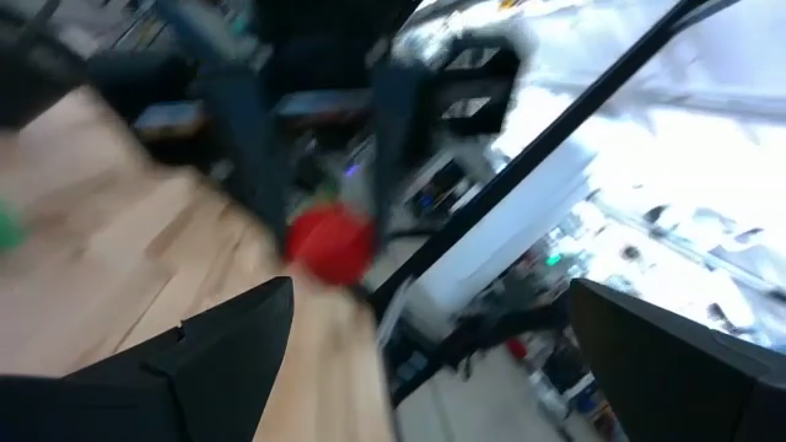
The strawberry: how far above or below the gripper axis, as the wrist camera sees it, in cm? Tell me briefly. Looks like 0.9 centimeters up.
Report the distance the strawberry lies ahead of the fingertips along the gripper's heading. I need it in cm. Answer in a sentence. The strawberry is 1.8 centimeters ahead.
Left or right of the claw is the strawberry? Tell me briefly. Easy: left.
